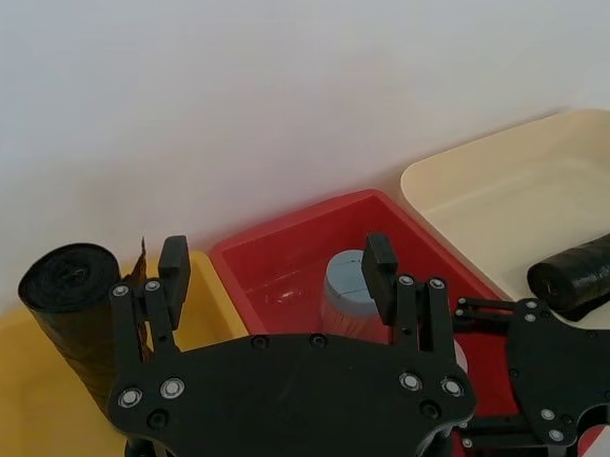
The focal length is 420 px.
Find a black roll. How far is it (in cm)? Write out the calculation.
Location: (573, 275)
Opposite edges: (565, 251), (589, 312)
Apparent size = √((589 - 565)² + (312 - 251)²) = 66 px
Physical size ≈ 6.3 cm
Distance = focal length · physical size / apparent size = 420 · 6.3 / 66 = 40.1 cm
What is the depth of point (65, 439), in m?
0.295
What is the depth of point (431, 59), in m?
0.386
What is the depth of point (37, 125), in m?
0.252
